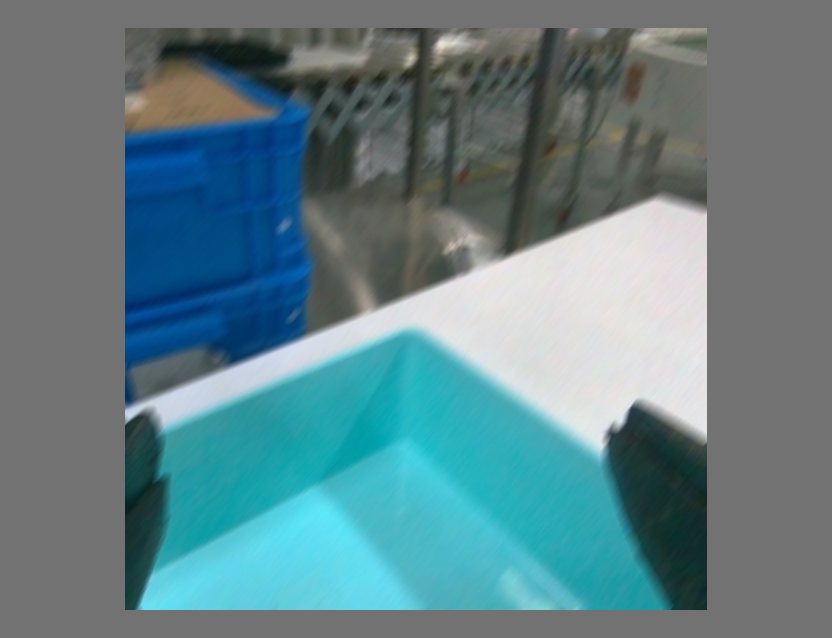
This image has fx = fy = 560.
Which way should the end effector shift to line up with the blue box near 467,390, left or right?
Right
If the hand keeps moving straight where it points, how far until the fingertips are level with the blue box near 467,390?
19.4 cm
